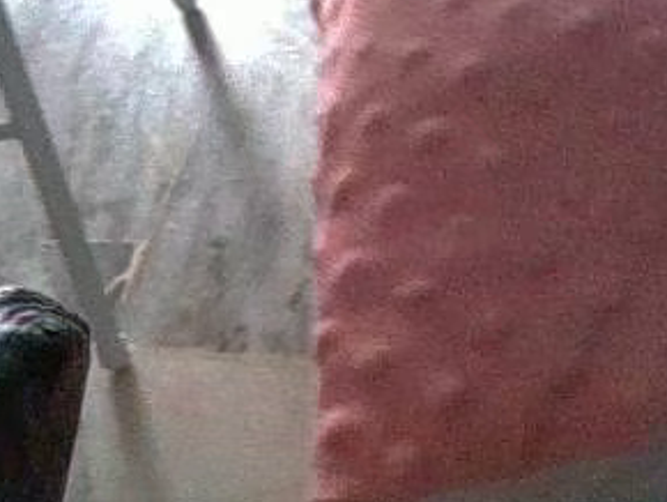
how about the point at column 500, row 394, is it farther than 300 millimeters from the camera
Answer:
No
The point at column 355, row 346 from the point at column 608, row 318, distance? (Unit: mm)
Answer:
55
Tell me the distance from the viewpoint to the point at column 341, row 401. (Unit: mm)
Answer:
207
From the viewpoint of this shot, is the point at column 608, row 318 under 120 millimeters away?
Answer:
No
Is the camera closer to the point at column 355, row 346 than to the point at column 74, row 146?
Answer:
Yes
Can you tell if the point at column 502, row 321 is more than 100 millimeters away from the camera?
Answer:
Yes
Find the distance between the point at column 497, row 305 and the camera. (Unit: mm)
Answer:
204
